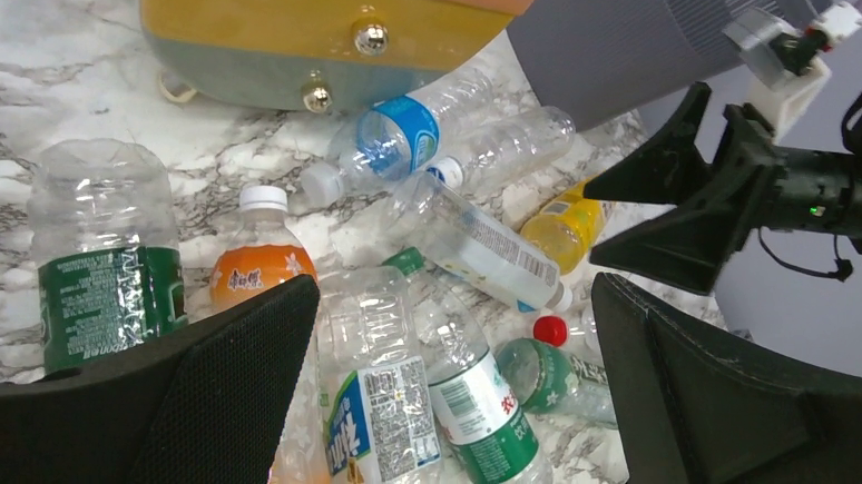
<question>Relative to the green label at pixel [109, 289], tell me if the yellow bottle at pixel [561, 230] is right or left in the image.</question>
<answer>right</answer>
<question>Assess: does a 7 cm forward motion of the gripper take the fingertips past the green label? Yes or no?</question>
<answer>yes</answer>
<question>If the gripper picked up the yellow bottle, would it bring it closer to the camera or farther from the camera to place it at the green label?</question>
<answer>closer</answer>
